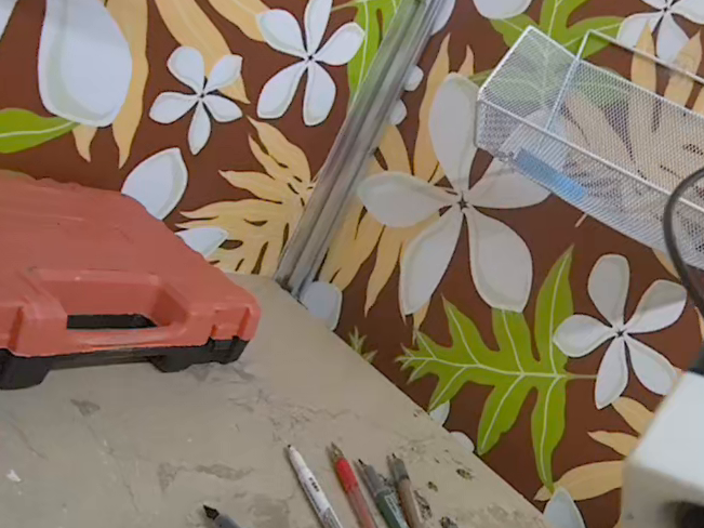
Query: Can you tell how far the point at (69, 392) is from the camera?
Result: 52.7 centimeters
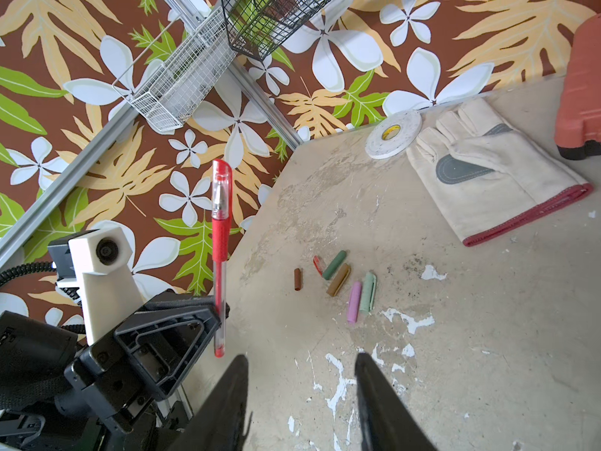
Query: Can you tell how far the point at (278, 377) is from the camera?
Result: 40.8 centimeters
